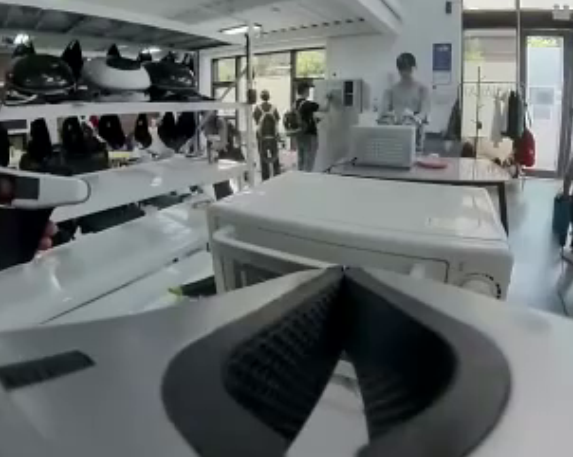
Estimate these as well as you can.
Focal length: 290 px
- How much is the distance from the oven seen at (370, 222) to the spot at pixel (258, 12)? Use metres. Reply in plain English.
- Roughly 4.27 m in a straight line.
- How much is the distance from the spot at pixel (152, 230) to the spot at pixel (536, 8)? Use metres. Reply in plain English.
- Roughly 5.59 m in a straight line.
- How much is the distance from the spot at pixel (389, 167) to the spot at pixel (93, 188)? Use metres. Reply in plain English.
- Roughly 1.74 m in a straight line.
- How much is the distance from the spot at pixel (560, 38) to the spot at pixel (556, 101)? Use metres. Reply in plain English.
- Roughly 1.01 m in a straight line.
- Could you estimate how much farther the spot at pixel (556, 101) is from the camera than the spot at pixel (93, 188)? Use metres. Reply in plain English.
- The spot at pixel (556, 101) sits 1.37 m further back.
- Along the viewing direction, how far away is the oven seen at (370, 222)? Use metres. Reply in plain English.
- Estimated at 0.36 m.
